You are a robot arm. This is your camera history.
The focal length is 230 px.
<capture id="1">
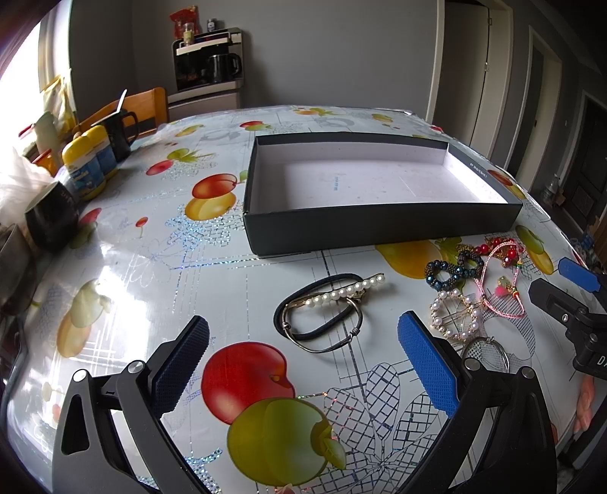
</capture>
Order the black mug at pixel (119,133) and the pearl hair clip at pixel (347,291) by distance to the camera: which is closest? Looking at the black mug at pixel (119,133) and the pearl hair clip at pixel (347,291), what sits nearer the lens is the pearl hair clip.
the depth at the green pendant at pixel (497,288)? The green pendant at pixel (497,288) is at a depth of 0.147 metres.
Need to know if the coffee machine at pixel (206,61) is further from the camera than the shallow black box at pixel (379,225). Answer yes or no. Yes.
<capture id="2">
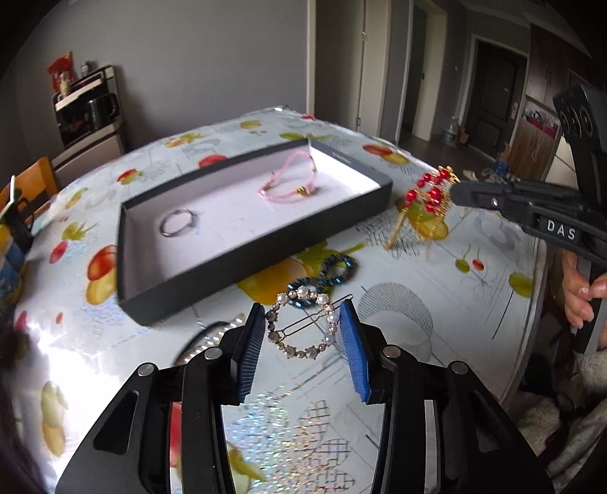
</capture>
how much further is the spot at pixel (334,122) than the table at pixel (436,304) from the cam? The depth gap between the table at pixel (436,304) and the farther spot at pixel (334,122) is 1.989 metres.
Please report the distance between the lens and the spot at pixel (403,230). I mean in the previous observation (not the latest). The estimated depth of the spot at pixel (403,230) from the camera is 0.179 metres.
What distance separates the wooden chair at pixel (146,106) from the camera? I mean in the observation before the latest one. Measured from the camera, the wooden chair at pixel (146,106) is 0.517 metres away.
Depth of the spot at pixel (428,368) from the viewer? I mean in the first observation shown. The spot at pixel (428,368) appears at a camera distance of 0.074 metres.
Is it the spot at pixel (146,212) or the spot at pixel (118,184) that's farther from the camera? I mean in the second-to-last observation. Of the pair the spot at pixel (146,212) and the spot at pixel (118,184), the one farther out is the spot at pixel (118,184).
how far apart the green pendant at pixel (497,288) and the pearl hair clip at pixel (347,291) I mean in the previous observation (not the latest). The distance separating the green pendant at pixel (497,288) and the pearl hair clip at pixel (347,291) is roughly 0.138 metres.
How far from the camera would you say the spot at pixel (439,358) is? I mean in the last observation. Along the camera's viewing axis, the spot at pixel (439,358) is 0.148 metres out.
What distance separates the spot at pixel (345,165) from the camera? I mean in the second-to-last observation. Seen from the camera, the spot at pixel (345,165) lies at a depth of 0.286 metres.
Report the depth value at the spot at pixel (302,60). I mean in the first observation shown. In camera coordinates, the spot at pixel (302,60) has a depth of 1.050 metres.
